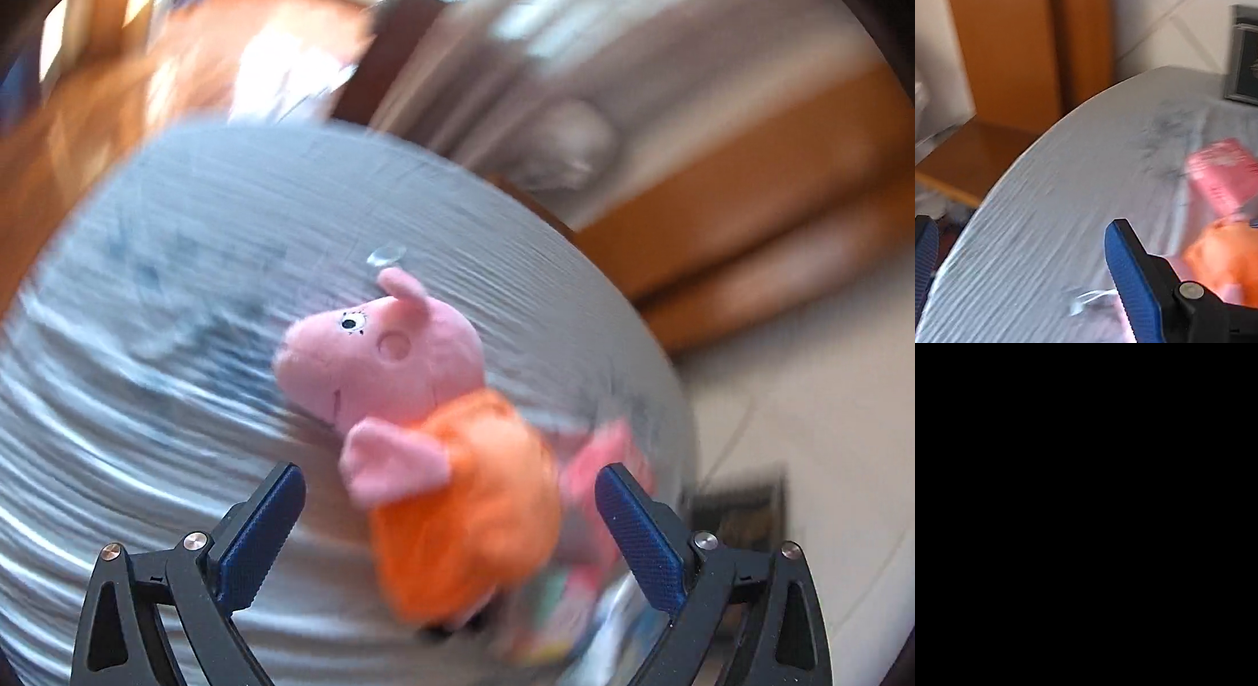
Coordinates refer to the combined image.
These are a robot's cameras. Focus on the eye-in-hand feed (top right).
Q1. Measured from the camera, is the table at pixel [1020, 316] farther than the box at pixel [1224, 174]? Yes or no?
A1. No.

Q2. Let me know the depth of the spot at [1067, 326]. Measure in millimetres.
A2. Roughly 358 millimetres.

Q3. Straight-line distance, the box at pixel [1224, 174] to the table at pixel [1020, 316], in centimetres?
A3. Roughly 32.4 centimetres.

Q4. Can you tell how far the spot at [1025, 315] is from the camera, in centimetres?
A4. That's 36.8 centimetres.

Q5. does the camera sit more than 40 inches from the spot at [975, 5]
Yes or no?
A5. No.

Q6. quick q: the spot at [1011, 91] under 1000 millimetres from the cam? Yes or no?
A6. Yes.

